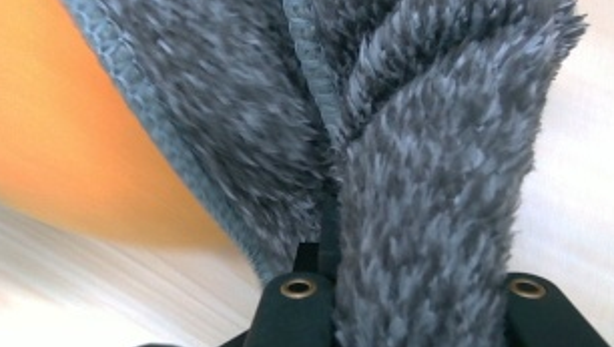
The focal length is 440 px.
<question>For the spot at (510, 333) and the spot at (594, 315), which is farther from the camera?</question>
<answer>spot at (594, 315)</answer>
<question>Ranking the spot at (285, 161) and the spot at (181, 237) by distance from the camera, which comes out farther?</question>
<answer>spot at (181, 237)</answer>
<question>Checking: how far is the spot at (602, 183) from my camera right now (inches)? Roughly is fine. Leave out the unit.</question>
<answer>7</answer>
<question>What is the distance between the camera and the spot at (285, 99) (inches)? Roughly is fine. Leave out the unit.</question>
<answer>4</answer>
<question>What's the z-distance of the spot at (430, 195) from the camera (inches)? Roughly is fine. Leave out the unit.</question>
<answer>3</answer>
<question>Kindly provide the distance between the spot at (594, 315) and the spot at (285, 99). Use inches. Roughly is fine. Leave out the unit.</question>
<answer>6</answer>
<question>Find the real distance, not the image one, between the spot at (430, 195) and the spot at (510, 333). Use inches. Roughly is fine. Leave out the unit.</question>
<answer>1</answer>
